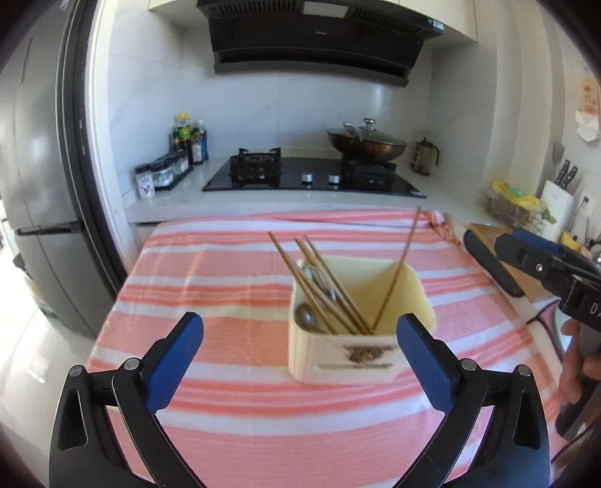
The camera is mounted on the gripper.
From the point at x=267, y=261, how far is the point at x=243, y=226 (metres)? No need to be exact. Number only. 0.14
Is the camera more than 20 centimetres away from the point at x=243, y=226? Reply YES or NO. YES.
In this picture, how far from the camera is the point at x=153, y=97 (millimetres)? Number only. 609
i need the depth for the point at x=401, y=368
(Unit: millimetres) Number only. 242
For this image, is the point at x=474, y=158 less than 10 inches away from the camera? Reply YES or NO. NO.
